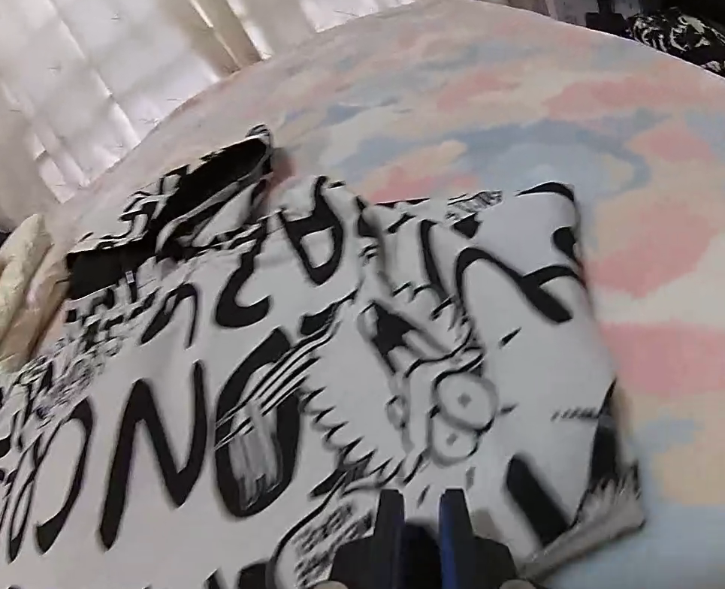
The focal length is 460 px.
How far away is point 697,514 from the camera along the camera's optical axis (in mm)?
100

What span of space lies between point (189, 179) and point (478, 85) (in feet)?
1.031

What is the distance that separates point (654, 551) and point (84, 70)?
1.561m

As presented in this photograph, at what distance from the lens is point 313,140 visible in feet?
1.573

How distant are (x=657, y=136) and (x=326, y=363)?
0.255 m

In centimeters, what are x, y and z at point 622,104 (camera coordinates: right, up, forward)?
(18.9, 15.7, 29.4)

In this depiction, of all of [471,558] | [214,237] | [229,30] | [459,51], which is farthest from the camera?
[229,30]

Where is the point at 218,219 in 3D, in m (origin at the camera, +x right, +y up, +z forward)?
(-0.126, 0.068, 0.389)

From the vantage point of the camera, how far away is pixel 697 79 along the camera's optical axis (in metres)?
0.286

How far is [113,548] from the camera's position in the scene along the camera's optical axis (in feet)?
0.594

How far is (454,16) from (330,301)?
69.5 cm

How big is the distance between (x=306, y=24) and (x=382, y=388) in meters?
1.300

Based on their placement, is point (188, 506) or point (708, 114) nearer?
point (188, 506)

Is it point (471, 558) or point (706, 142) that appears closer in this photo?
point (471, 558)

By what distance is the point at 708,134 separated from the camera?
23.3cm

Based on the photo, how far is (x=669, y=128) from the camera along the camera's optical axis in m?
0.252

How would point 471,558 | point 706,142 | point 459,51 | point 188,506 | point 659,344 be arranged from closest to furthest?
point 471,558 < point 659,344 < point 188,506 < point 706,142 < point 459,51

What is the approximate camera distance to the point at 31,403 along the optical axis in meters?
0.362

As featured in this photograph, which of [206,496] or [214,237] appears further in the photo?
[214,237]

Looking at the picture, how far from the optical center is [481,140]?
0.325 meters

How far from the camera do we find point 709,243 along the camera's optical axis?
0.174 meters

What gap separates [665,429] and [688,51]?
71.8 cm

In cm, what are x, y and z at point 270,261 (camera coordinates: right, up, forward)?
(-6.0, 2.3, 29.7)
